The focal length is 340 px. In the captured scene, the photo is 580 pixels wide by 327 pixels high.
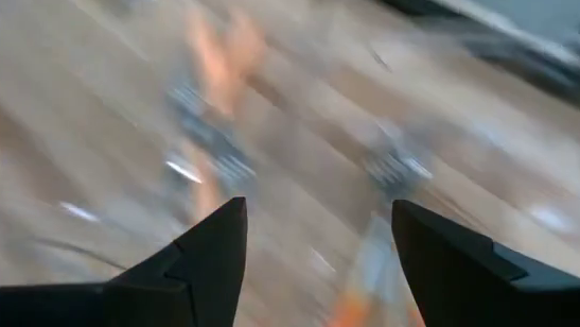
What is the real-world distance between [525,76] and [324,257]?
216mm

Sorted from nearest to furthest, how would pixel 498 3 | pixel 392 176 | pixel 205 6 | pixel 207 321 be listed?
pixel 207 321 < pixel 392 176 < pixel 498 3 < pixel 205 6

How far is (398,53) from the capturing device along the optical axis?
0.302 meters

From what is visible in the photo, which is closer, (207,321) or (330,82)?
(207,321)

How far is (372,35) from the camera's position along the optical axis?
12.29 inches

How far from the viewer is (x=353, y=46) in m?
0.314

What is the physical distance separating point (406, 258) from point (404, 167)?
18.2cm

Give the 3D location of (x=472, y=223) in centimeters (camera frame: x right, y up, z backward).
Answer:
(13.6, -4.4, -25.3)

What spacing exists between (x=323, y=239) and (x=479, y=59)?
0.200 m

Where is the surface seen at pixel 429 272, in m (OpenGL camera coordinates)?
(0.034, -0.026, -0.083)

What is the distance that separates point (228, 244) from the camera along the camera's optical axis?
8.0cm

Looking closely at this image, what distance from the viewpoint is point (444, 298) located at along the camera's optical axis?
0.077 m

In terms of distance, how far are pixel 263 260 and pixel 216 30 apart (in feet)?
0.764

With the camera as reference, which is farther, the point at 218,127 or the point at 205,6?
the point at 205,6

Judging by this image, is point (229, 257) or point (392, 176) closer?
point (229, 257)

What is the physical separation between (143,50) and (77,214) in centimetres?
17.8

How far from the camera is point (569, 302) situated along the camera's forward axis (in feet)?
0.155

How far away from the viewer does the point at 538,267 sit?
2.56 inches

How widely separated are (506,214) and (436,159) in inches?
2.48

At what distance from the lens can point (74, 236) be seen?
31.7 centimetres

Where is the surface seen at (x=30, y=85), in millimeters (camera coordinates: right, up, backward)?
(-291, 87, -383)

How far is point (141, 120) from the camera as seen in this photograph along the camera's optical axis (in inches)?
13.33

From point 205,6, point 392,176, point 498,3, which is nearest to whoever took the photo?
point 392,176
